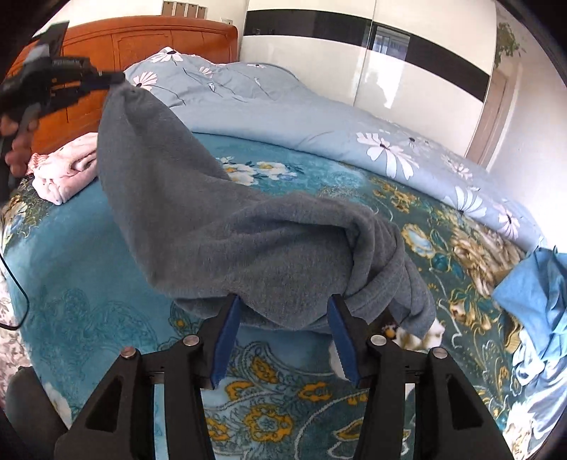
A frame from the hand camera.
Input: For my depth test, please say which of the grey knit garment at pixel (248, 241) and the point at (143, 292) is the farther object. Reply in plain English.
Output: From the camera's viewpoint, the farther of the grey knit garment at pixel (248, 241) and the point at (143, 292) is the point at (143, 292).
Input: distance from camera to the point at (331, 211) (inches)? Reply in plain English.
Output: The point at (331, 211) lies at roughly 5.2in from the camera.
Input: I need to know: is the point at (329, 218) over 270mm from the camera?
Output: no
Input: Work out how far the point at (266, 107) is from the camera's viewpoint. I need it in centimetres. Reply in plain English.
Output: The point at (266, 107) is at a depth of 69.2cm.
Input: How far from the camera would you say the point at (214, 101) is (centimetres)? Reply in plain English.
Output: In camera coordinates, the point at (214, 101) has a depth of 71.1cm.
